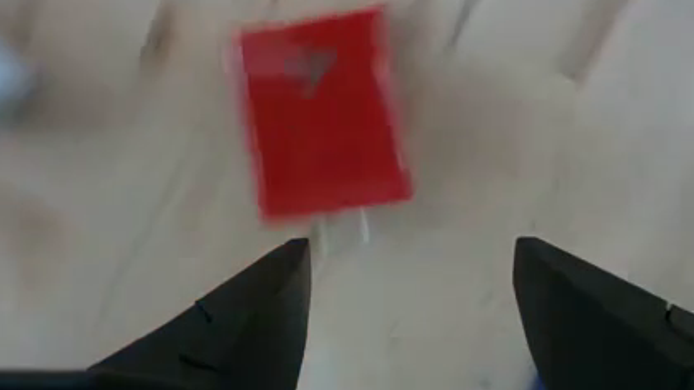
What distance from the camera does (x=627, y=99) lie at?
0.163m

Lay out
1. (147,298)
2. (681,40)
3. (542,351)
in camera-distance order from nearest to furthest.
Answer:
(542,351) → (681,40) → (147,298)

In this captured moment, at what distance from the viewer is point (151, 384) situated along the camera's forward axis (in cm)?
4.5

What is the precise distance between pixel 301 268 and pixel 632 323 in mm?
51

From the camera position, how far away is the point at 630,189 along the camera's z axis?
6.71 inches

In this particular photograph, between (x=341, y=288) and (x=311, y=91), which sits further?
(x=341, y=288)

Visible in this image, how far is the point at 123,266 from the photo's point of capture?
181 mm

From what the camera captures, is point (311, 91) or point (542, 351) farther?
point (311, 91)

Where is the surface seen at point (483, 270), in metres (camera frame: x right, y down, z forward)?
(0.046, 0.025, 0.180)

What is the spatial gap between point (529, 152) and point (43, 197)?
0.156 m

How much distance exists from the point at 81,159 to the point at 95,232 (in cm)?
2.4

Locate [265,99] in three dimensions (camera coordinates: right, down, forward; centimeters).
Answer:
(-2.1, -2.5, 13.8)

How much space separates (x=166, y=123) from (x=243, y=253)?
49 millimetres

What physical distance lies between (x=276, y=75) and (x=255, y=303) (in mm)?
76

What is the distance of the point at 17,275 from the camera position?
182 millimetres

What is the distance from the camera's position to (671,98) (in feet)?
0.536

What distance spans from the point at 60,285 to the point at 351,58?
0.125 m

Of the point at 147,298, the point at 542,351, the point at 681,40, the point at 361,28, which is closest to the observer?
the point at 542,351

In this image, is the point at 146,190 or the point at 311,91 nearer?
the point at 311,91

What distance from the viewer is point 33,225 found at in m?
0.178

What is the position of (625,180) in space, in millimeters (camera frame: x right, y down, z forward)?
(91, -5, 170)

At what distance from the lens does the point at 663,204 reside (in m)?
0.172

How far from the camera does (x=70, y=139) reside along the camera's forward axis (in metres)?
0.170
